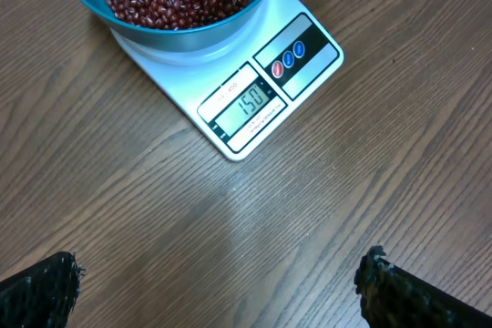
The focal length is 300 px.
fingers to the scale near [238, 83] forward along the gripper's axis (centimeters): 20.3
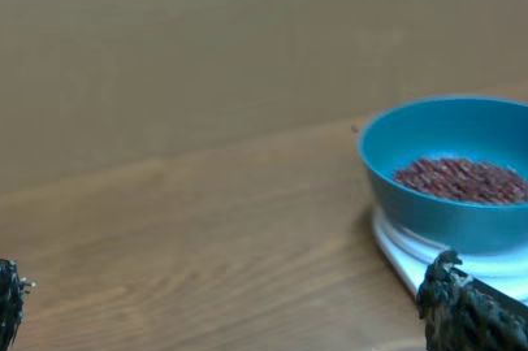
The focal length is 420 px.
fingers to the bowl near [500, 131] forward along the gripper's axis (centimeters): 28.3
